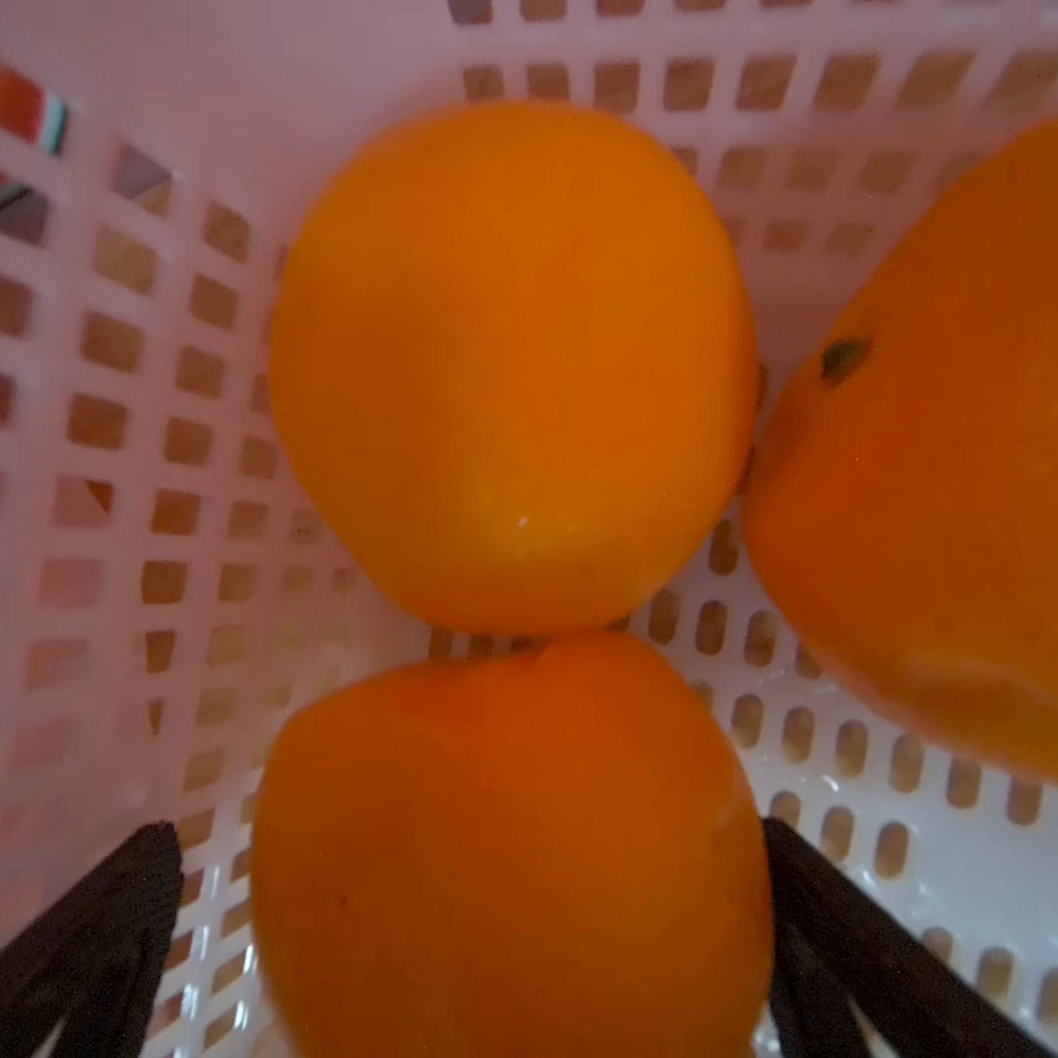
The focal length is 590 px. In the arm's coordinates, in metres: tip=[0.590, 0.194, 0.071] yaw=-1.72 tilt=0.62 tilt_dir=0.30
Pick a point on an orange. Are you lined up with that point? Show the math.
Orange: pixel (1037, 497)
Spot straight below the gripper: (467, 854)
Error right in the image ≈ 0.063 m
Error up in the image ≈ 0.050 m
Image right, in the arm's axes = (cos(yaw), sin(yaw)) = (cos(-1.72), sin(-1.72)) = (-0.149, -0.989)
Image up, in the arm's axes = (-sin(yaw), cos(yaw)) = (0.989, -0.149)
Move = error right · image right + error up · image up = 0.063 · (-0.149, -0.989) + 0.050 · (0.989, -0.149) = (0.040, -0.070) m
New position = tip + move = (0.590, 0.194) + (0.040, -0.070) = (0.630, 0.124) m
Distance to move = √(0.040² + (-0.070)²) = 0.081 m
Lined up (within 0.02 m)? 0.081 ≥ 0.02, so no
